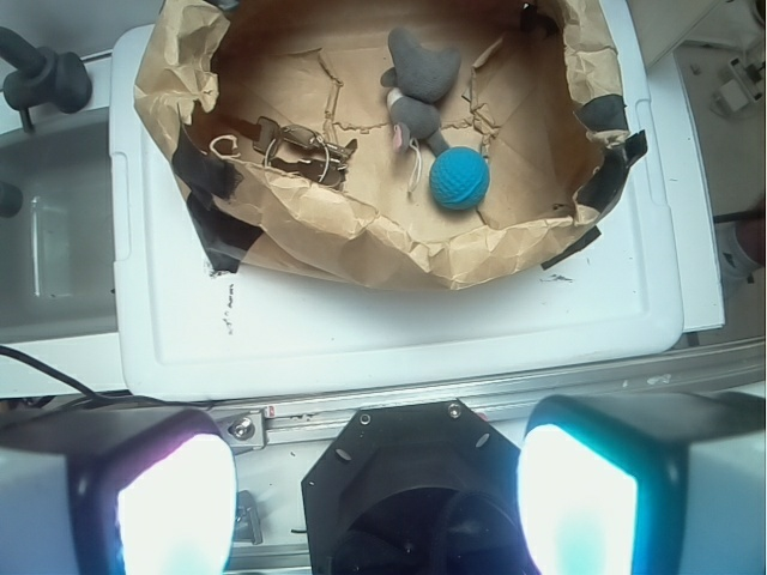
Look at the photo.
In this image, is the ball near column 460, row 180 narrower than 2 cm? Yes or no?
no
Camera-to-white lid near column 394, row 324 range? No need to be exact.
About 29 cm from the camera.
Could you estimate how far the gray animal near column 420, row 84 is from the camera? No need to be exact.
26 cm or so.
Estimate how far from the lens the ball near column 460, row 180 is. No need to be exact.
Depth: 26 cm.
